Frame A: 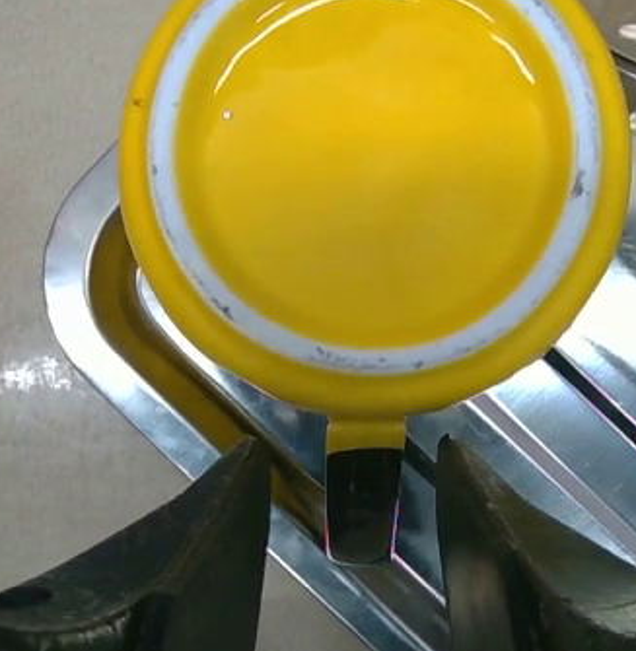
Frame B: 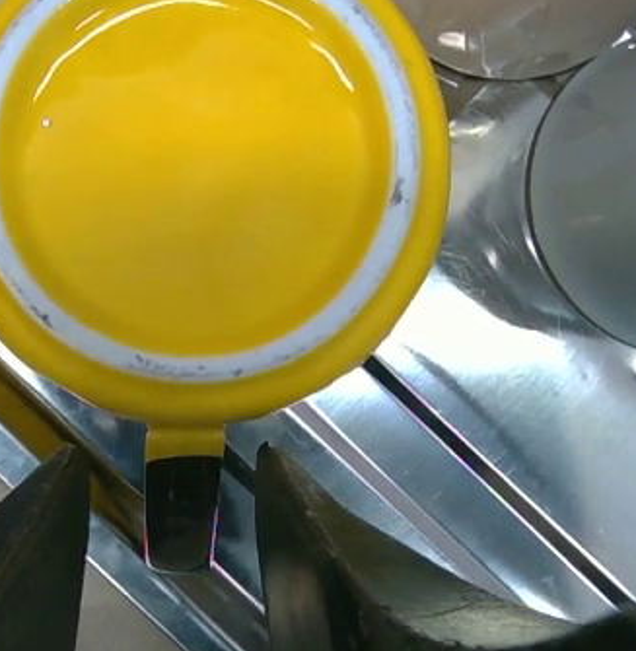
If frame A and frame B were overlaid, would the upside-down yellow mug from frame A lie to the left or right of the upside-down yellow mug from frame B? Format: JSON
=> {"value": "right"}
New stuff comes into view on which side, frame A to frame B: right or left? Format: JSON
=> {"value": "right"}
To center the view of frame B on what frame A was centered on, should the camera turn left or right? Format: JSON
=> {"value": "left"}
